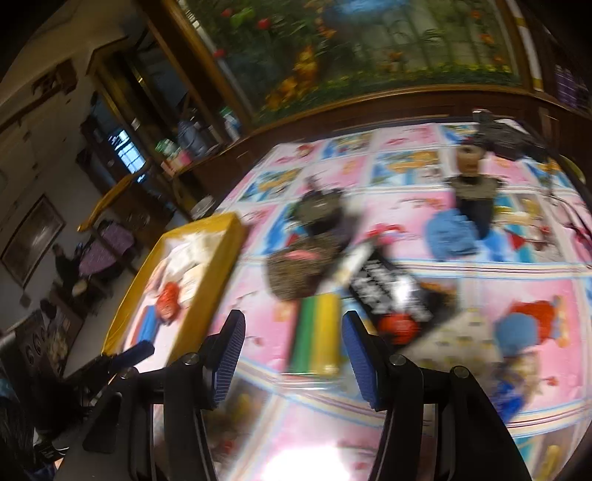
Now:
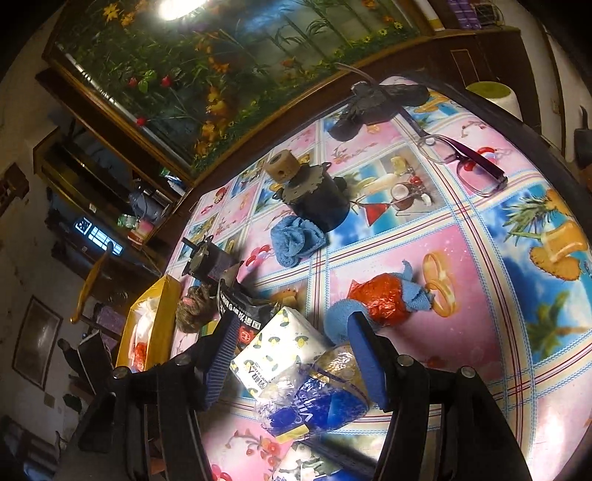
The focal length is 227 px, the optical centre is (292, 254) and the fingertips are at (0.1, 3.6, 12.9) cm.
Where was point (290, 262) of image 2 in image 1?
[442, 256]
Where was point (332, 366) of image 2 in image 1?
[525, 373]
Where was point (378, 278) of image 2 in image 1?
[541, 303]
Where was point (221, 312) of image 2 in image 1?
[352, 283]
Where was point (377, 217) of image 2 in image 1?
[518, 246]
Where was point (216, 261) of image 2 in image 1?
[340, 220]
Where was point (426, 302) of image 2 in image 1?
[558, 333]
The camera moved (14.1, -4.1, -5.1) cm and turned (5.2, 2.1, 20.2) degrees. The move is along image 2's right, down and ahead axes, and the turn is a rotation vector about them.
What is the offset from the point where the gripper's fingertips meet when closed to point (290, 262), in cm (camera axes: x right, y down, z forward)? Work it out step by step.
In image 1: (442, 256)
Lens distortion: too large to triangulate
Depth ≈ 24.8 cm
Right of the camera = (x - centre x) · depth / focal length = (290 - 292) · 24.8 / 227 = -0.2 cm
Down from the camera = (y - centre y) · depth / focal length = (262 - 254) · 24.8 / 227 = 0.9 cm
Offset = (right, down, depth) - fingertips = (-0.2, 0.9, 24.8) - (0.1, 3.6, 12.9) = (-0.3, -2.7, 11.9) cm
Would the fingertips close on that exact spot? no
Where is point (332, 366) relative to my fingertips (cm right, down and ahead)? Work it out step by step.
In image 1: (525, 373)
Lens distortion: too large to triangulate
Depth ≈ 12.2 cm
Right of the camera ≈ 2.4 cm
Down from the camera ≈ 6.7 cm
Offset = (right, down, depth) - fingertips = (2.4, 6.7, 12.2) - (0.1, 3.6, 12.9) = (2.3, 3.1, -0.7) cm
Would the fingertips close on that exact spot? no
